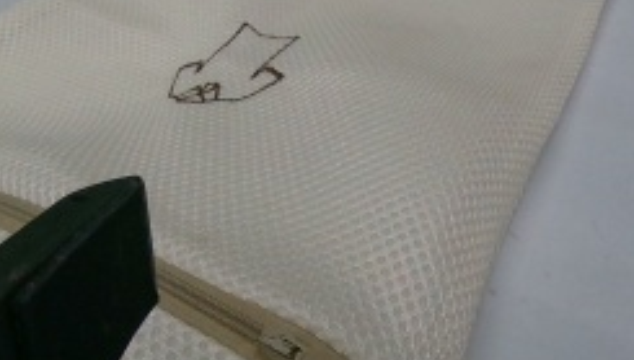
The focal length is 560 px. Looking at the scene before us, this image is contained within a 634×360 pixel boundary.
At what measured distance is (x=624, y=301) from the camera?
186 millimetres

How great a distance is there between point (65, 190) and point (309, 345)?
11.6 cm

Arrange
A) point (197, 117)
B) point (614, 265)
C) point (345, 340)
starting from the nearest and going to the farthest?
1. point (345, 340)
2. point (614, 265)
3. point (197, 117)

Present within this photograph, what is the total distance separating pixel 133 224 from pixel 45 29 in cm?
26.6

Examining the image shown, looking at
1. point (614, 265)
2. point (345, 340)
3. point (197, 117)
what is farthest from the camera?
point (197, 117)

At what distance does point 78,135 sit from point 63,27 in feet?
0.328

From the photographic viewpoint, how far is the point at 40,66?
0.946ft

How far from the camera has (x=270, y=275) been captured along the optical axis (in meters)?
0.173

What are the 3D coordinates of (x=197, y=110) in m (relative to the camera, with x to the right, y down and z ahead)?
(-0.052, -0.031, 0.253)

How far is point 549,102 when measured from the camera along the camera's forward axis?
9.85 inches

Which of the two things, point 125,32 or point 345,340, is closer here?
point 345,340

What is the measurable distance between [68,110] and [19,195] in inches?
2.23

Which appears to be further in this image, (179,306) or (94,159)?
(94,159)

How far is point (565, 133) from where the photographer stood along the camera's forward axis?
240 millimetres

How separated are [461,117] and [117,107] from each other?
153 mm

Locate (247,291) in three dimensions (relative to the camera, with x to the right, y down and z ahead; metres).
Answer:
(-0.020, 0.033, 0.166)

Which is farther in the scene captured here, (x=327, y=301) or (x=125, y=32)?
(x=125, y=32)

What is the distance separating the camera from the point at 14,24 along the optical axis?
0.314 meters

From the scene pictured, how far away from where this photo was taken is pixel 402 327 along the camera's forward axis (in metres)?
0.163

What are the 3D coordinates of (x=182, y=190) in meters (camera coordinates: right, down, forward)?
(-0.049, 0.004, 0.210)

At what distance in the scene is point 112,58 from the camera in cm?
29.0

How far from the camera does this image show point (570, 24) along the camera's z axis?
0.945 feet

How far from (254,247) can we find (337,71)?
0.379 ft
